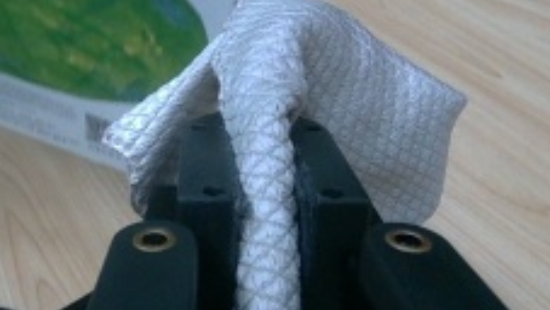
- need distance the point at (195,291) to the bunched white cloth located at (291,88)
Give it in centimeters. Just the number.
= 4.7
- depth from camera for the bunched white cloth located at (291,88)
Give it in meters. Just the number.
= 0.097
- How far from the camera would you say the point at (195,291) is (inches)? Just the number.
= 2.4
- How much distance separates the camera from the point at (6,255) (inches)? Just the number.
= 10.1
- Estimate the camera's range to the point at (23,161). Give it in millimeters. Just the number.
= 295
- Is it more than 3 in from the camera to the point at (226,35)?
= Yes
